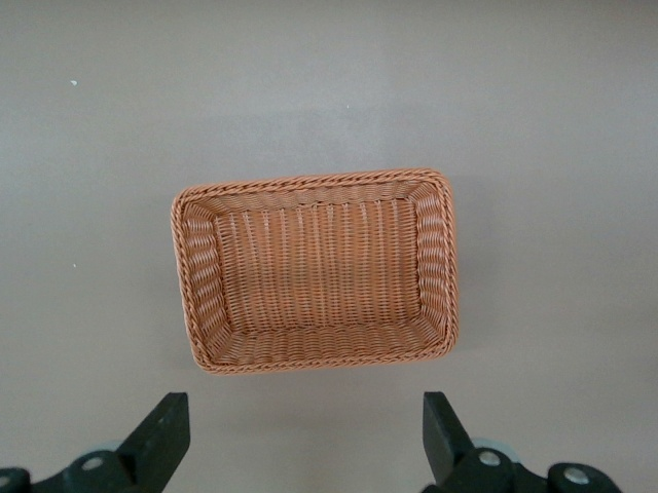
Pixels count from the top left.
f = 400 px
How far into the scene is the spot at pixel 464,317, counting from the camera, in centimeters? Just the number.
56.6

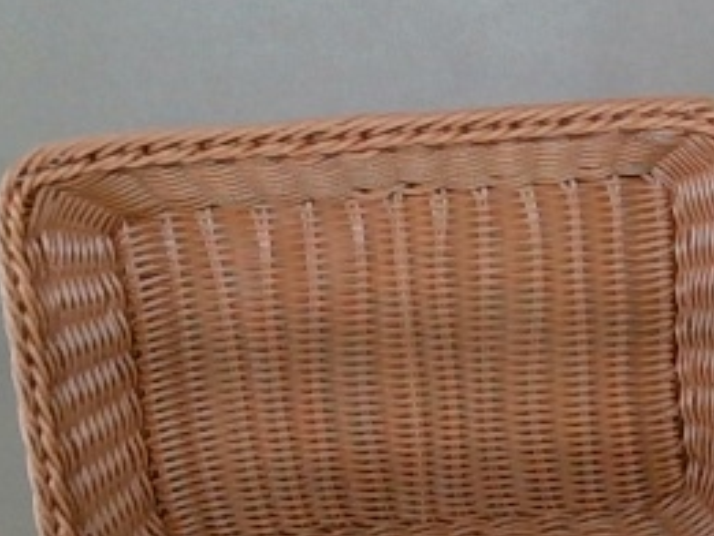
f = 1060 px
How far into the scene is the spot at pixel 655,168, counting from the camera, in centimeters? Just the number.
50.6

